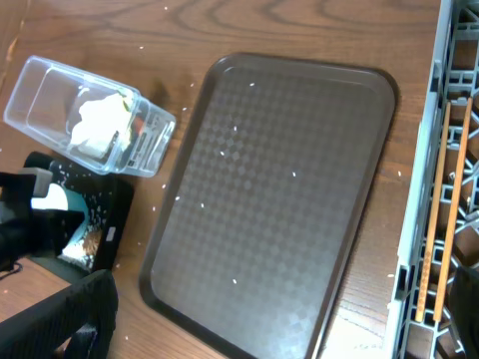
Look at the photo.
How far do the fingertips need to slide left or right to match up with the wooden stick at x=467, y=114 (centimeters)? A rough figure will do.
19 cm right
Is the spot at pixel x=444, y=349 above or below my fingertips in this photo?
below
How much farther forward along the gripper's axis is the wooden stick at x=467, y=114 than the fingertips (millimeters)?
approximately 276 mm
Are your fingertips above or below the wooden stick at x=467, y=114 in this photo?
below
